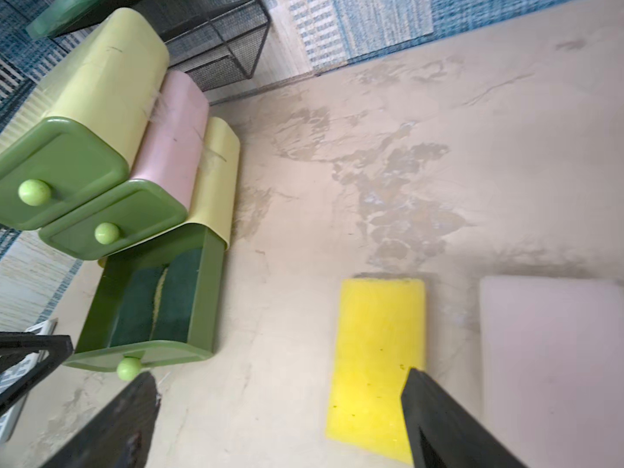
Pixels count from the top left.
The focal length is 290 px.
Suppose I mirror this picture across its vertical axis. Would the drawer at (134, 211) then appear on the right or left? right
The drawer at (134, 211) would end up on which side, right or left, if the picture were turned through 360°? left
